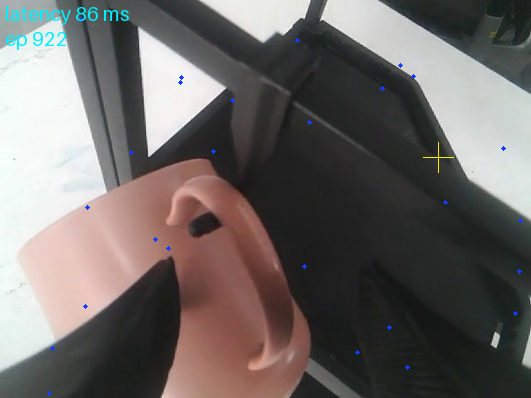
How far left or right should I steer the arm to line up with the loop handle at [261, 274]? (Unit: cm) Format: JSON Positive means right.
{"right_cm": -0.2}
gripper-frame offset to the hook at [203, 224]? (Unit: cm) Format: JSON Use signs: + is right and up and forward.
{"right_cm": -1.9, "up_cm": 1.9, "forward_cm": 0.3}
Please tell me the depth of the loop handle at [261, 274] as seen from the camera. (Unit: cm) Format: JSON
{"result_cm": 11.3}
